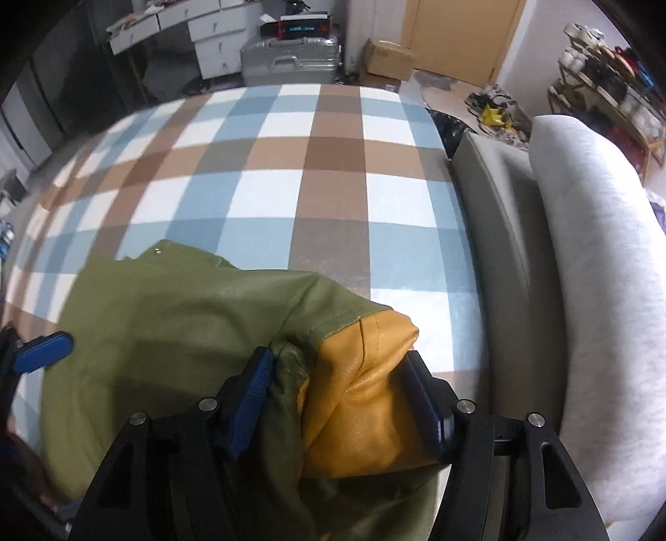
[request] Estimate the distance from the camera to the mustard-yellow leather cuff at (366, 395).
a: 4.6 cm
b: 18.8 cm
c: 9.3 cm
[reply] c: 9.3 cm
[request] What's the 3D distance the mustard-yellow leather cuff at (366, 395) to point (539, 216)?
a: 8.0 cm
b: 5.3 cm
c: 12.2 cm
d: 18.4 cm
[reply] d: 18.4 cm
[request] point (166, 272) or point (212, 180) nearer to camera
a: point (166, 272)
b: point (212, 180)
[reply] a: point (166, 272)
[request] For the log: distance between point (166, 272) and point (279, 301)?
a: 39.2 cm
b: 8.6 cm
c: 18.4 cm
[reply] b: 8.6 cm
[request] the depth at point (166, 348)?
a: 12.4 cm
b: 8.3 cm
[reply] a: 12.4 cm
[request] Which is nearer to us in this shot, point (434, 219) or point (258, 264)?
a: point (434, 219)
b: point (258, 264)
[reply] b: point (258, 264)
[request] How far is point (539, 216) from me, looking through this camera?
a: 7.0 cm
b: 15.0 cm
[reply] b: 15.0 cm
